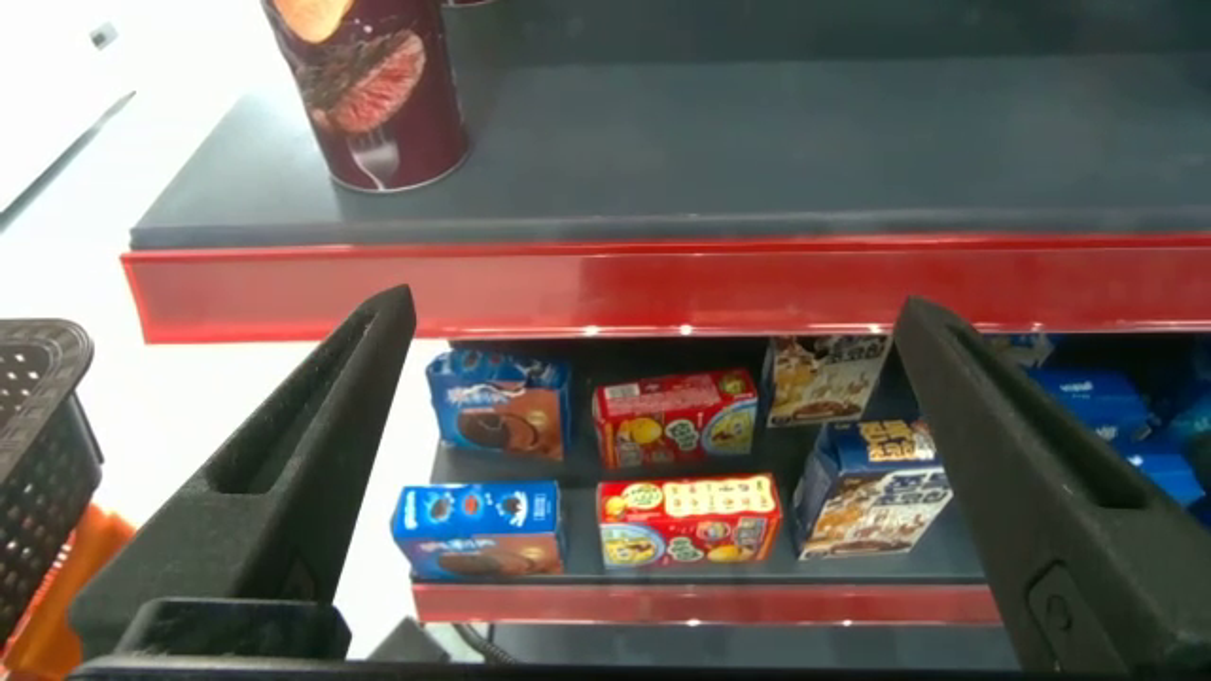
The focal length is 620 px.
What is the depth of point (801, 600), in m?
0.53
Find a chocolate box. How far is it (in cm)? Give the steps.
Location: (473, 530)
Edges: (394, 533), (559, 528)
Apparent size = √((559 - 394)² + (533 - 528)²) = 165 px
True size ≈ 12.5 cm
Depth = focal length · true size / apparent size = 620 · 12.5 / 165 = 47.0 cm
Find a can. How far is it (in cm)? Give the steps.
Location: (364, 46)
Edges: (302, 101), (451, 71)
Apparent size = √((451 - 302)² + (101 - 71)²) = 152 px
True size ≈ 5.8 cm
Depth = focal length · true size / apparent size = 620 · 5.8 / 152 = 23.7 cm
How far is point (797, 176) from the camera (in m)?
0.26
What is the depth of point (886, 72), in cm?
31.6
